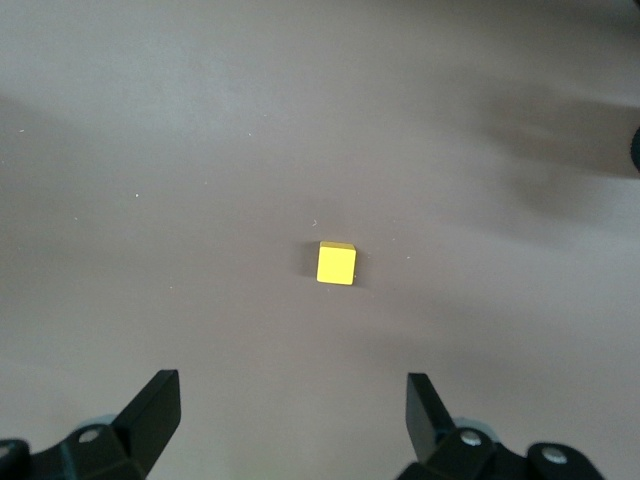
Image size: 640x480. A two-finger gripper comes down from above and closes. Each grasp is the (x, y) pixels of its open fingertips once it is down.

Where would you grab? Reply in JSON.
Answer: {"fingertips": [[312, 258], [360, 263]]}

